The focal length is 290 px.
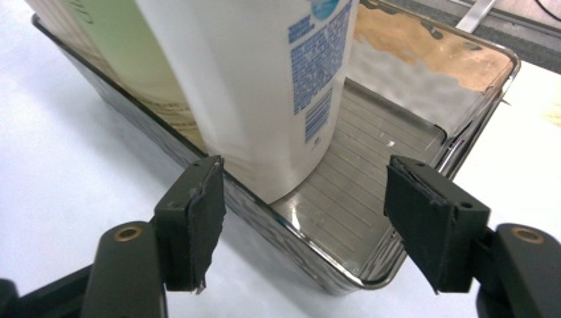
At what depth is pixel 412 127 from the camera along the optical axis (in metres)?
0.22

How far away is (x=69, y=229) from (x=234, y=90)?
0.17 meters

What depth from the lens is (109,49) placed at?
0.432ft

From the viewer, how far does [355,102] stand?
0.24 m

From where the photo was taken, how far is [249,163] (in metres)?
0.14

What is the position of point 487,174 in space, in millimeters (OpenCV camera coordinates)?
(147, 11, 202)

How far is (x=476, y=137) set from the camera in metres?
0.13

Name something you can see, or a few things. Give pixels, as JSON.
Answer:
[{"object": "metal tray", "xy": [457, 125]}]

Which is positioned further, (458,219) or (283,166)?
(283,166)

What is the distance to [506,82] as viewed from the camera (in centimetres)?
14.8

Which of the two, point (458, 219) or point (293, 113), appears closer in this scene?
point (458, 219)

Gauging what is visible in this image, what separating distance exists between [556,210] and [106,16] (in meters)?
0.28

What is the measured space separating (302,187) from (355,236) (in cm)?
4.8

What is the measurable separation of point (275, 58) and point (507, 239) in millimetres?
79

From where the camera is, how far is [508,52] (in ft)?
0.52

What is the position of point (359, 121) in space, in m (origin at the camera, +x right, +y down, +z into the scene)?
(0.063, -0.030, 0.228)

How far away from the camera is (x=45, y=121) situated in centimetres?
24.3

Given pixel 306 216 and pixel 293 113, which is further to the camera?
pixel 306 216
